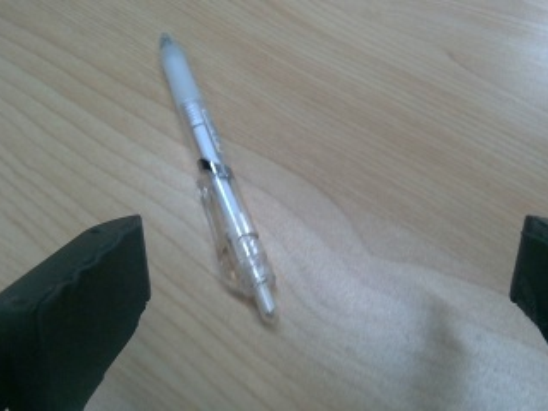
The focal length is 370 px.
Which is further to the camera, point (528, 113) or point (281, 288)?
point (528, 113)

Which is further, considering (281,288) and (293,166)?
(293,166)

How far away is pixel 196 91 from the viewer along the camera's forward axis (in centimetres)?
16.4

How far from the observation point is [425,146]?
15.0cm

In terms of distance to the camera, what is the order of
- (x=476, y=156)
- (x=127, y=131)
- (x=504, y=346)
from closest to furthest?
(x=504, y=346)
(x=476, y=156)
(x=127, y=131)

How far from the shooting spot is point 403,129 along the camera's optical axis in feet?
0.509

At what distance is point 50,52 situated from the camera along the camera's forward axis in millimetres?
197

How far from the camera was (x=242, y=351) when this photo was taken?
0.397 feet

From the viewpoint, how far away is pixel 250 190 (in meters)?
0.148

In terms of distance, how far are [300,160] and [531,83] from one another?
112mm

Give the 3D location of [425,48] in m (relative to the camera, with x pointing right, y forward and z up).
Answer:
(0.074, 0.176, 0.076)

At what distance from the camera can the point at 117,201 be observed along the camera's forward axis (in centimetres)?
15.1

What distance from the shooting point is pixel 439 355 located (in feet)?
0.376

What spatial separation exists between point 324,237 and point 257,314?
0.036 meters

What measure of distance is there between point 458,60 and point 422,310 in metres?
0.121

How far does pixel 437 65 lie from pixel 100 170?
6.22 inches

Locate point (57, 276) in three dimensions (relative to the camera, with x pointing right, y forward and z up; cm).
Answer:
(-3.5, 6.2, -1.2)
